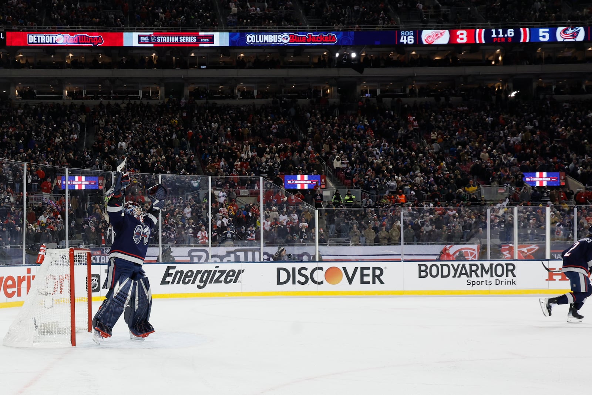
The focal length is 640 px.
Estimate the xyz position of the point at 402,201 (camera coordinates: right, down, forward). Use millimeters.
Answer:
(3529, 123, 21219)

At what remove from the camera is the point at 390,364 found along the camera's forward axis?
22.6ft

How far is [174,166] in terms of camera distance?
24.2m

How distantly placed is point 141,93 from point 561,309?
27.4 m

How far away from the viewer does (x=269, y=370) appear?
6520mm

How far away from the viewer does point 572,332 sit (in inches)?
370

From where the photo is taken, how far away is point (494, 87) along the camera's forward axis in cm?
3678

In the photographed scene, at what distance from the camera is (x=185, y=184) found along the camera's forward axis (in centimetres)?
1439

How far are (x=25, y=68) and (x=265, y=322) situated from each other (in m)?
27.8

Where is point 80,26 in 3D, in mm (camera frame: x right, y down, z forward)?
(-10731, -8529, 31844)

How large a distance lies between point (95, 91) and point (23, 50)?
430 centimetres

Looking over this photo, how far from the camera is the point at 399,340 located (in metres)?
8.58

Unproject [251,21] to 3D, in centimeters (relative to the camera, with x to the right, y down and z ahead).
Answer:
(-234, -916, 3325)

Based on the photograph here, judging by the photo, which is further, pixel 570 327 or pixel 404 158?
pixel 404 158

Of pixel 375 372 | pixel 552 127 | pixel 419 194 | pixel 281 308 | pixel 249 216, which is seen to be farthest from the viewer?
pixel 552 127

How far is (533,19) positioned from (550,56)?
322 cm

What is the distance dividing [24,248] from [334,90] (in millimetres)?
25941

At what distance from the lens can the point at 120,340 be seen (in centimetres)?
834

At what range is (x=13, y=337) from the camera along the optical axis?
26.1ft

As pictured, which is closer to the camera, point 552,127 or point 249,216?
point 249,216

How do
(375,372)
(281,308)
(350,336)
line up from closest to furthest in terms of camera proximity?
(375,372)
(350,336)
(281,308)

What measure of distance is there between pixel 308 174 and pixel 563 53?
70.8 feet

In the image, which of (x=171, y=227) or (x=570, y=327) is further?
(x=171, y=227)
